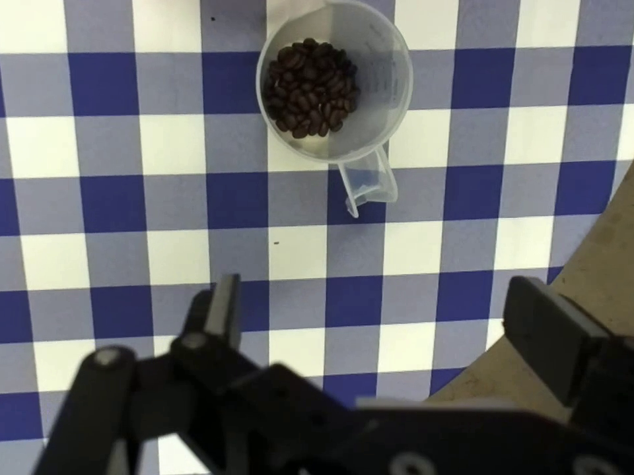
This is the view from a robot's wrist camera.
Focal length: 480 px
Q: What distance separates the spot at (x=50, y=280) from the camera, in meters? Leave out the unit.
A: 0.338
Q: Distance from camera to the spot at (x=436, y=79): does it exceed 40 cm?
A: no
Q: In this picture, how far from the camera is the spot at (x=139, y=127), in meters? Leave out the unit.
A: 0.324
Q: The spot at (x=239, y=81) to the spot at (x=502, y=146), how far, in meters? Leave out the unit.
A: 0.196
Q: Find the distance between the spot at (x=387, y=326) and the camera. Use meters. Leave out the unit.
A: 0.384
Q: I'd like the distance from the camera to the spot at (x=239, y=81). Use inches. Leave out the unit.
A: 12.9
